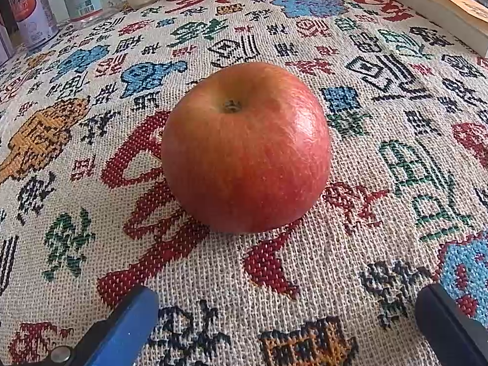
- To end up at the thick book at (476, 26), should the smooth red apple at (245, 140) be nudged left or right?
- right
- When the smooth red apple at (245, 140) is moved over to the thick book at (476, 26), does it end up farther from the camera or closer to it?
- farther
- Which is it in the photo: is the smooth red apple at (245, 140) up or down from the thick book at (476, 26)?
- down
